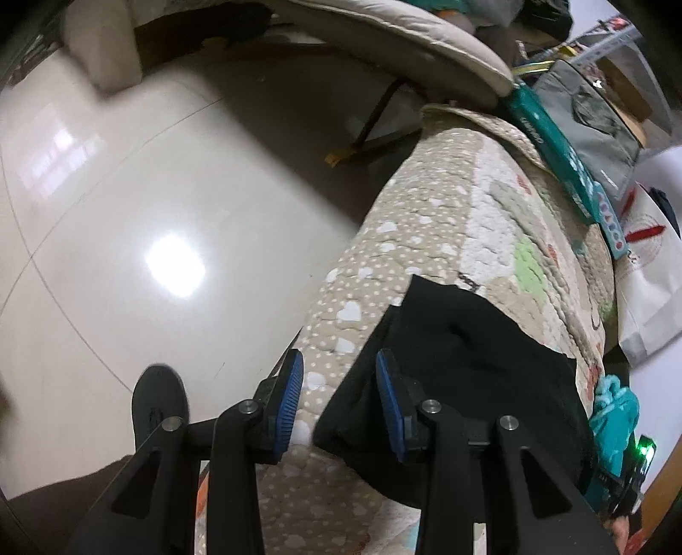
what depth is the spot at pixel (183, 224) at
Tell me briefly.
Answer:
Looking through the camera, the spot at pixel (183, 224) is about 17.0 in away.
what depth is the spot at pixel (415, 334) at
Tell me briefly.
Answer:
Looking through the camera, the spot at pixel (415, 334) is about 6.1 in away.
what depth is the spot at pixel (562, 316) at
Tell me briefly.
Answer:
Looking through the camera, the spot at pixel (562, 316) is about 11.3 in away.
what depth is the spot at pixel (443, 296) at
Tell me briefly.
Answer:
Looking through the camera, the spot at pixel (443, 296) is about 6.5 in away.
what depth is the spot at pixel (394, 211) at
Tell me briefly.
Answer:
Looking through the camera, the spot at pixel (394, 211) is about 9.7 in away.
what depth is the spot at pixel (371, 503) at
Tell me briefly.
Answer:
Looking through the camera, the spot at pixel (371, 503) is about 4.9 in away.
